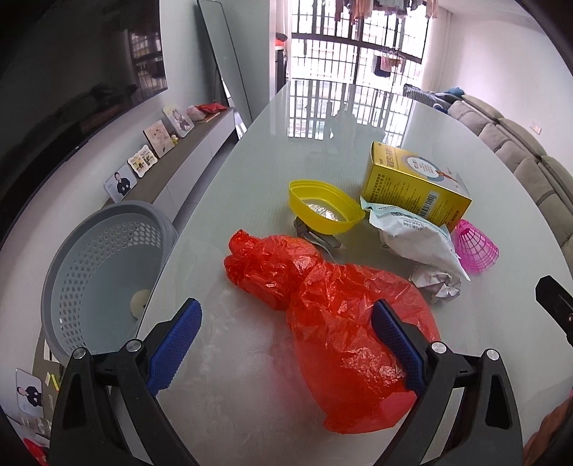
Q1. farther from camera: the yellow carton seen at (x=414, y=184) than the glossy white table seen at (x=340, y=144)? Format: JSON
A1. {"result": false}

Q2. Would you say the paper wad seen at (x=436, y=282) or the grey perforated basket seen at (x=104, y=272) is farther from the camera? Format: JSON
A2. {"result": "grey perforated basket"}

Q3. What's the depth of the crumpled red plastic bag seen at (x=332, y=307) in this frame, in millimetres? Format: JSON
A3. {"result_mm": 105}

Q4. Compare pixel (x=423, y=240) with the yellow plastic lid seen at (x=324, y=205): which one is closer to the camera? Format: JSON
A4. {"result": "pixel (x=423, y=240)"}

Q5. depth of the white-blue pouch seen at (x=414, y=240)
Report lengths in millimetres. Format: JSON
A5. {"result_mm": 151}

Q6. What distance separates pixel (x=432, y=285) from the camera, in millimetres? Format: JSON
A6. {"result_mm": 158}

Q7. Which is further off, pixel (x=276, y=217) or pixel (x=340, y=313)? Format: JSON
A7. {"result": "pixel (x=276, y=217)"}

